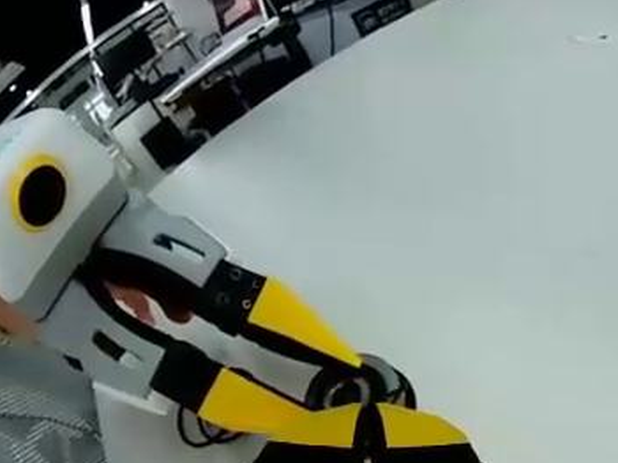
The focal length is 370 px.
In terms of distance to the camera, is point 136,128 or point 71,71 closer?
point 136,128

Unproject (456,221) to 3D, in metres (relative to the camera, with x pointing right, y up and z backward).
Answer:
(0.082, 0.005, -0.198)

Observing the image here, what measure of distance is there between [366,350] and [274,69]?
222.7cm

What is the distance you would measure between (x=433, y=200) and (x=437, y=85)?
0.181 meters

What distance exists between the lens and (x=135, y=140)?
120.72 inches

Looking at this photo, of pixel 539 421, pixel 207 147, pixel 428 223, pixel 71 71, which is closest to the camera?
pixel 539 421

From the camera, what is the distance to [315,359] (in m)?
0.143

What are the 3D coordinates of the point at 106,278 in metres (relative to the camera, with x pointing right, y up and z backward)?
(-0.092, -0.021, -0.151)

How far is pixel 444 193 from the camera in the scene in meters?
0.220

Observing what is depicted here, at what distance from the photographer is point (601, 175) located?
164 millimetres

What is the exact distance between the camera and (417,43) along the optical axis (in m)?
0.482

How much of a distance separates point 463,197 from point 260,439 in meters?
0.175

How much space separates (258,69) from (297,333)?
2.344 meters

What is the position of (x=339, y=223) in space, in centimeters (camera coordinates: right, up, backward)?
(2.0, 0.5, -24.8)

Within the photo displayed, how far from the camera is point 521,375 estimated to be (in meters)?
0.121

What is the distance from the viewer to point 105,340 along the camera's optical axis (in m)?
0.132

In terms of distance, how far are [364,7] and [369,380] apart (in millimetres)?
2020

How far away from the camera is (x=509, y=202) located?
0.617ft

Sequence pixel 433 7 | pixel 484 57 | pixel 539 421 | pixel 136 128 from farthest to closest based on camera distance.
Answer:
pixel 136 128
pixel 433 7
pixel 484 57
pixel 539 421

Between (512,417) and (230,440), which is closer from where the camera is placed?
(512,417)

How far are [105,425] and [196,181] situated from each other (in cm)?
31.7

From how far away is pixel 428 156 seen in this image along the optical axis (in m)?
0.257

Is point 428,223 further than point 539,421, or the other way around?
point 428,223
